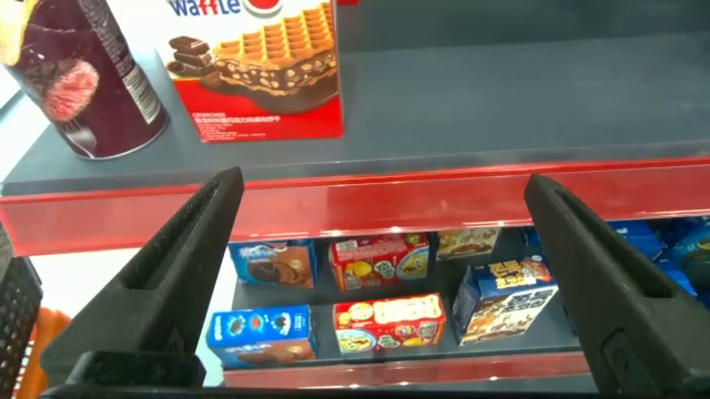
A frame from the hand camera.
1. From the camera, how far is pixel 616,247 (centimeters)? Leave out the unit.
9.0
2. Pixel 660,234 and pixel 158,136: which one is nearer to the camera?
pixel 158,136
3. Of pixel 460,60 and pixel 37,61, which sits deeper in the scene?
pixel 460,60
4. please estimate depth for pixel 338,202
I need it in centimeters. Leave out the unit.
22.5
5. Camera distance of pixel 434,129 (centimeters)? Leave out the unit.
23.7
